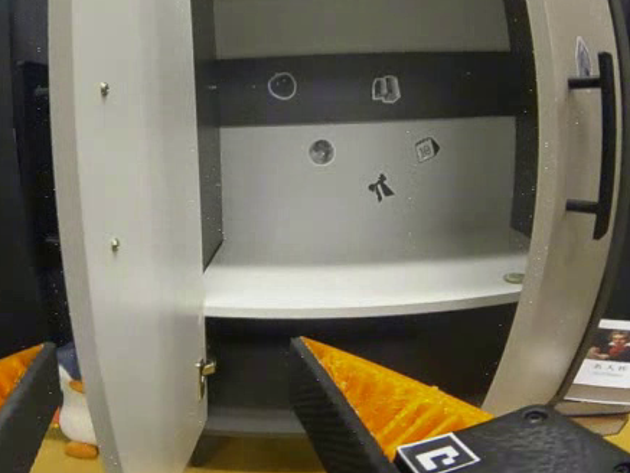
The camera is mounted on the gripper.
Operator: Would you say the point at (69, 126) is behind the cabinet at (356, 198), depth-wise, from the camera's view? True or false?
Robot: false
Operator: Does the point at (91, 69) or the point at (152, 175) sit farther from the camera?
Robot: the point at (152, 175)
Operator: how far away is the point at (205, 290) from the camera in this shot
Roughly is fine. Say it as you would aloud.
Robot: five hundred ten millimetres
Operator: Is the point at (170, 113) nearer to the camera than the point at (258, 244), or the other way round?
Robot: the point at (170, 113)
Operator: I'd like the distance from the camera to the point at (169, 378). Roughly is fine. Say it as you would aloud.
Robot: three hundred fifty-one millimetres
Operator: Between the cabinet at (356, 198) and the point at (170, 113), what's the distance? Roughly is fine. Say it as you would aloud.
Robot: four hundred thirty millimetres
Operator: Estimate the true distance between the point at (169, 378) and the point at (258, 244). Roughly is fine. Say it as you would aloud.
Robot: three hundred eighty-seven millimetres
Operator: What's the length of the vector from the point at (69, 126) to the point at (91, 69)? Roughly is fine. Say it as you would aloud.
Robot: thirty-eight millimetres
